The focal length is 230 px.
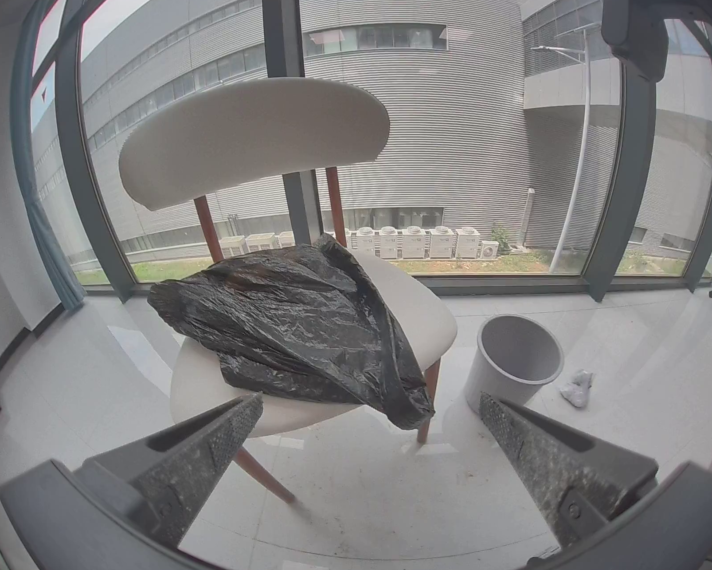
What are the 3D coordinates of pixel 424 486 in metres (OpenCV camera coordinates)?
(0.157, 0.469, 0.414)

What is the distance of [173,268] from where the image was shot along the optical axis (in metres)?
1.15

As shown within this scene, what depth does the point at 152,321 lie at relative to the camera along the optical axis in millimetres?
992

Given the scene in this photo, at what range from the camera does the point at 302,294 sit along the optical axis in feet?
0.92

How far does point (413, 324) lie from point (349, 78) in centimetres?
84.0

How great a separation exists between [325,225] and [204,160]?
0.64 metres

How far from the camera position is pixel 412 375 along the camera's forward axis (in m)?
0.22

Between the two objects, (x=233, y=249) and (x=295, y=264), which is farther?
(x=233, y=249)

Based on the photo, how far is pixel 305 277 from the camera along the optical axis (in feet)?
0.96

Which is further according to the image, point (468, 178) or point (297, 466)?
point (468, 178)

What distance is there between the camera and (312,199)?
2.665 ft

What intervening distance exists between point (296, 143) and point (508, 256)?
3.259 feet

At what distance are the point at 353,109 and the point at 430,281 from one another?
0.81 metres

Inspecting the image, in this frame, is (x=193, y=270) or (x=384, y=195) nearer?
(x=384, y=195)

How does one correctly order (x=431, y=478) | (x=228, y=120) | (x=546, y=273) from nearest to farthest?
(x=228, y=120), (x=431, y=478), (x=546, y=273)

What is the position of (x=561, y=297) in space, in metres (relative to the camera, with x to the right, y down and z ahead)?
(1.015, 0.061, 0.900)

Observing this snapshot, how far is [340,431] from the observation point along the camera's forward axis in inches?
21.84

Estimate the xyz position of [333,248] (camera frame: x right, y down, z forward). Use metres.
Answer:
(-0.039, -0.062, 0.392)

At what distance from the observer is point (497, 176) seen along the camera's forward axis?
2.465 feet

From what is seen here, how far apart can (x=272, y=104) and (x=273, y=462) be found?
29.99 inches

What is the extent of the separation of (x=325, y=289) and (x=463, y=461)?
21.60 inches

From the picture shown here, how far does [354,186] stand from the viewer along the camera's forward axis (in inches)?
33.27

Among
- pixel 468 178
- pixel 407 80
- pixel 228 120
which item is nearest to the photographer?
pixel 228 120
